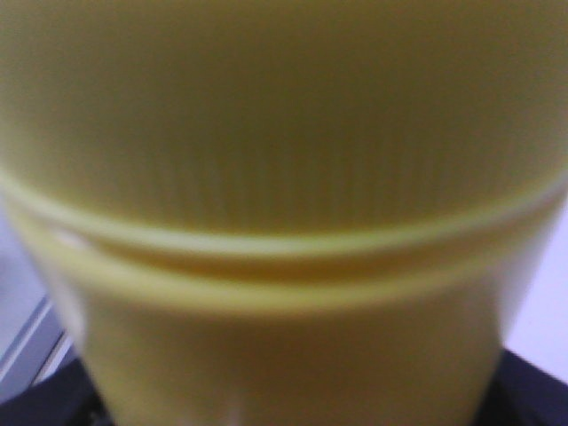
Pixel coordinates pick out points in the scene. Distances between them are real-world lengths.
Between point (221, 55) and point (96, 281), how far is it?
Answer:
It comes to 4.6cm.
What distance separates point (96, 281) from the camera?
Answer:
8.0cm.
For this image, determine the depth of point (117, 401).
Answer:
7.5cm or so.
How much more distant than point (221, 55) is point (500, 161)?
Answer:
Close to 11.6cm.
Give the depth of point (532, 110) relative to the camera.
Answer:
Approximately 13.2cm.
